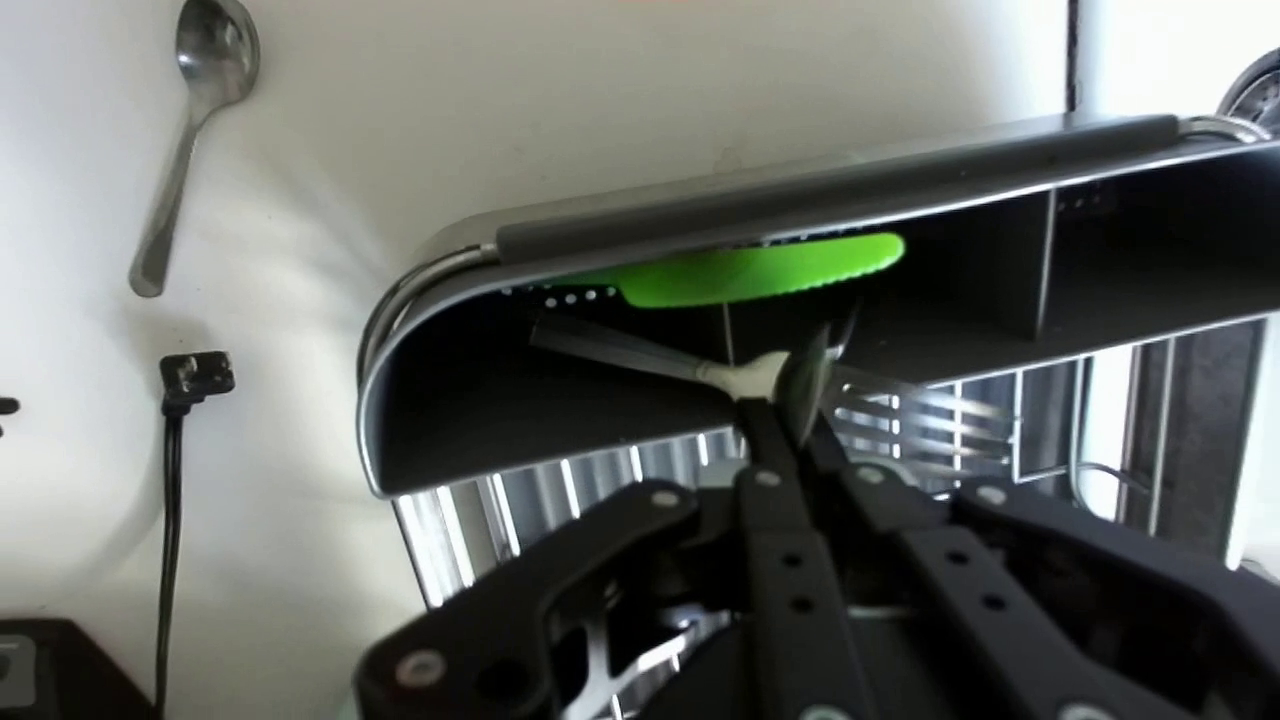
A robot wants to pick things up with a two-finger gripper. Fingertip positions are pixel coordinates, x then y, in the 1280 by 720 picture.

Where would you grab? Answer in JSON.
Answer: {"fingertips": [[161, 327], [250, 404]]}

